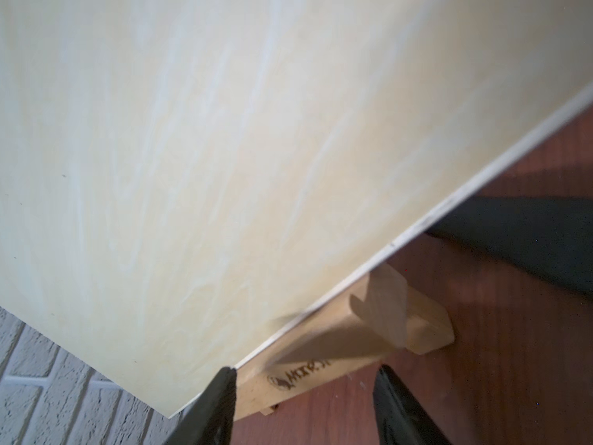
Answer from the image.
1. i need the depth for the small wooden easel
In metres, please.
0.087
2. Looking at the image, how far left or right of the fingertips is the small wooden easel, in metres? Positive means right.
0.007
